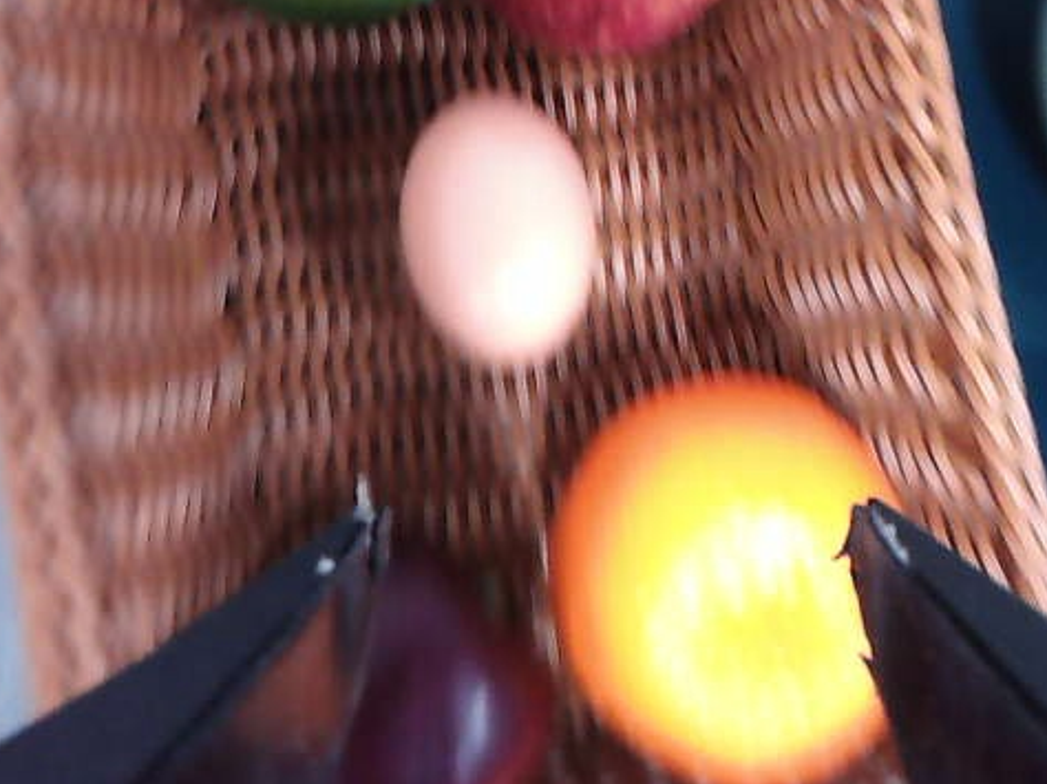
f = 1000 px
Input: Hey, how wide's the egg at [495, 199]? Use millimetres. Roughly is fine.
Output: roughly 43 millimeters
